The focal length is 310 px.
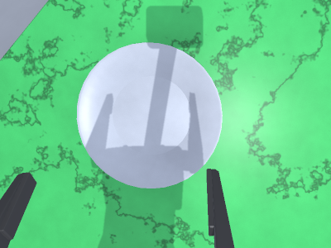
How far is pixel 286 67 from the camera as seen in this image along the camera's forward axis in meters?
0.340

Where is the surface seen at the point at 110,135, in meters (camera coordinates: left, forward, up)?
(0.065, 0.374, -0.013)

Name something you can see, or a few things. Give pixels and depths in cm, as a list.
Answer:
- plate (149,115): 36.8 cm

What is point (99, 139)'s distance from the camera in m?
0.371

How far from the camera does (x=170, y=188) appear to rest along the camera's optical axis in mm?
379

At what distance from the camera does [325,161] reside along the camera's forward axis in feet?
1.136

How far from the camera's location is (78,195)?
398 millimetres

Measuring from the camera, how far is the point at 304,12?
1.084 ft

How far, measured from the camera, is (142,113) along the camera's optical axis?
369 mm

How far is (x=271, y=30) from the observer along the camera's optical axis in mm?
338
